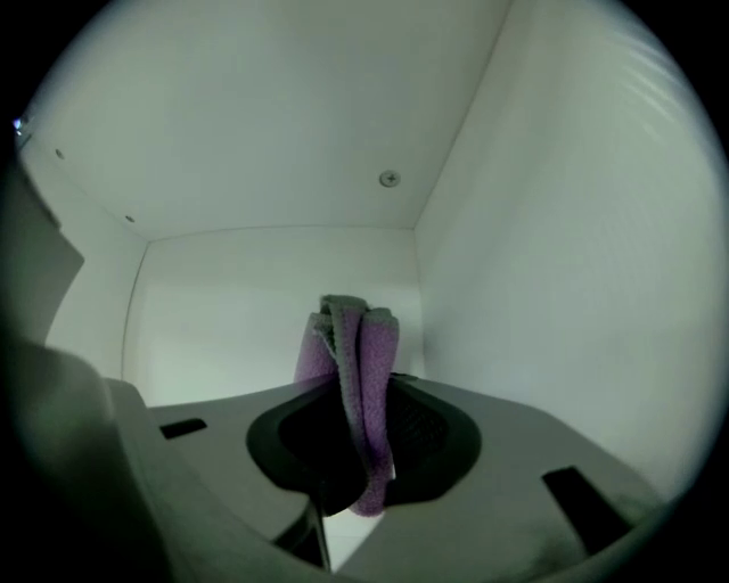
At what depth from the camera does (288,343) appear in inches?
5.07

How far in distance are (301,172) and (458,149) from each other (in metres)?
0.103

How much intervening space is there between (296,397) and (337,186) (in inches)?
5.51

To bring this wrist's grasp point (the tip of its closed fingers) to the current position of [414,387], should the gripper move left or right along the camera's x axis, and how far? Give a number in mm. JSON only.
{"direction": "right", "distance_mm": 33}

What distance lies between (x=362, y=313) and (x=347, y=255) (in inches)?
2.58

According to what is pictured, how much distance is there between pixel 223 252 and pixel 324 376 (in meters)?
0.160

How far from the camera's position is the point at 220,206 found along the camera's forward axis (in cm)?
12.5

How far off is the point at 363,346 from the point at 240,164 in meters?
0.152

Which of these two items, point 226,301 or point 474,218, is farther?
point 226,301

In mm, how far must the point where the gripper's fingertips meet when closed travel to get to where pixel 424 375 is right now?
59

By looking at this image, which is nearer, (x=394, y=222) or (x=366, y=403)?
(x=366, y=403)

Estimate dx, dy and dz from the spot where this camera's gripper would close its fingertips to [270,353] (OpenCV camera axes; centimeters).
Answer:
(-7.0, 0.0, 1.9)

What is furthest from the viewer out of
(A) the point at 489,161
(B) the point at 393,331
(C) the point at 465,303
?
(B) the point at 393,331

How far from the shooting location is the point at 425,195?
0.401ft

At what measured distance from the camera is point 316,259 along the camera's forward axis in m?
0.149

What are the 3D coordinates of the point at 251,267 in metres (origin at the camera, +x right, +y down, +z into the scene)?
(-0.107, -0.021, 0.144)

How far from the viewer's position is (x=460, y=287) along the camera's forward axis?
82 millimetres

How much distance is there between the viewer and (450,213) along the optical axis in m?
0.088

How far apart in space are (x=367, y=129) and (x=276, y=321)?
0.499ft

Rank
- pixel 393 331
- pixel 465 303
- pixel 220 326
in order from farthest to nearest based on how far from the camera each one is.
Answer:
pixel 220 326 → pixel 393 331 → pixel 465 303

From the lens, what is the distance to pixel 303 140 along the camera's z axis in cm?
8.3

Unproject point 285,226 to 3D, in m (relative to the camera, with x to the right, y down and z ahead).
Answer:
(-0.079, -0.063, 0.156)

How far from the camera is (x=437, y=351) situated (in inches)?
4.14

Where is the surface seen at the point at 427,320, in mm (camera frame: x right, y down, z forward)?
(47, 23, 122)

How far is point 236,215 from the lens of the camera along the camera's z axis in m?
0.140

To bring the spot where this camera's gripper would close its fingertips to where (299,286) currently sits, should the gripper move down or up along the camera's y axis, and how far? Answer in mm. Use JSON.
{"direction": "up", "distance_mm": 55}

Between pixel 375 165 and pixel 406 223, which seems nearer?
pixel 375 165
